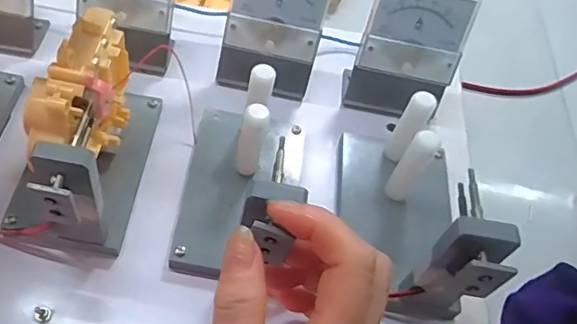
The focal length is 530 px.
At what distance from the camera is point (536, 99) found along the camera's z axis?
557mm

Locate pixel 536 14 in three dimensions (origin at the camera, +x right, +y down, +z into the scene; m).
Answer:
(0.261, -0.155, 0.642)

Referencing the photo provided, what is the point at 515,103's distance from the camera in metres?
0.55

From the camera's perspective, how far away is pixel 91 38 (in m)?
0.28

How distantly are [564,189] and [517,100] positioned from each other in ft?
0.35

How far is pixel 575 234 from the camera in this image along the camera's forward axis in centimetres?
45.3

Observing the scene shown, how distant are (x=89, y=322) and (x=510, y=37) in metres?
0.53

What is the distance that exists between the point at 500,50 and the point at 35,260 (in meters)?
0.51

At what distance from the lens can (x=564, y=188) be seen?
488 mm

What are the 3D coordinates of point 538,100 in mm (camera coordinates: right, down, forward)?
(233, -54, 556)

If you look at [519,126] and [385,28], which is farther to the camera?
[519,126]

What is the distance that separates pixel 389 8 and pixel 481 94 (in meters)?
0.23

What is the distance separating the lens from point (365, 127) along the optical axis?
390 millimetres

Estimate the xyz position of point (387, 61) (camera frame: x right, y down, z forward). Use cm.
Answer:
(6.4, -6.6, 38.5)

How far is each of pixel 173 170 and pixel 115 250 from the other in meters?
0.07

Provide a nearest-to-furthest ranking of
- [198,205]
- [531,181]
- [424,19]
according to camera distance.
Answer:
[198,205] < [424,19] < [531,181]

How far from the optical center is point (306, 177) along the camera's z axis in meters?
0.36

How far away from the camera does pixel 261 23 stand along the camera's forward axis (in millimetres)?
367

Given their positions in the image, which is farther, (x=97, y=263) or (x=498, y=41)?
(x=498, y=41)

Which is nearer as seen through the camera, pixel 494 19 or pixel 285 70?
pixel 285 70

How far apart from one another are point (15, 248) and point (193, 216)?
10.4 centimetres

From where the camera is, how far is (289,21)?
0.37m

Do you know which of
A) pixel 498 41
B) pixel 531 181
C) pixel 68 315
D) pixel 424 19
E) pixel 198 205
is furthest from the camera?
pixel 498 41
